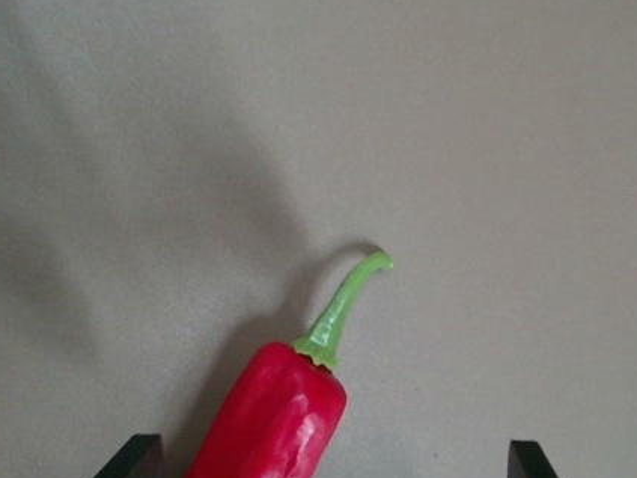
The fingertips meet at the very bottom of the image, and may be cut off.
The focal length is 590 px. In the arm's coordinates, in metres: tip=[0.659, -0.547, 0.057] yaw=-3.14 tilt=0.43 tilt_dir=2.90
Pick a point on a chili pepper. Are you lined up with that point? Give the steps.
Chili pepper: pixel (256, 472)
Spot straight below the gripper: (311, 436)
Offset right in the picture ≈ -0.018 m
Offset up in the picture ≈ -0.008 m
Picture right, in the arm's axes = (cos(yaw), sin(yaw)) = (cos(-3.14), sin(-3.14)) = (-1.000, -0.002)
Picture up, in the arm's axes = (-sin(yaw), cos(yaw)) = (0.002, -1.000)
Move = offset right × picture right + offset up × picture up = -0.018 × (-1.000, -0.002) + (-0.008) × (0.002, -1.000) = (0.018, 0.008) m
Goal = tip + move = (0.659, -0.547) + (0.018, 0.008) = (0.677, -0.539) m
Length of the move = √(0.018² + 0.008²) = 0.01970 m
Lined up (within 0.02 m)? 0.01970 < 0.02, so yes
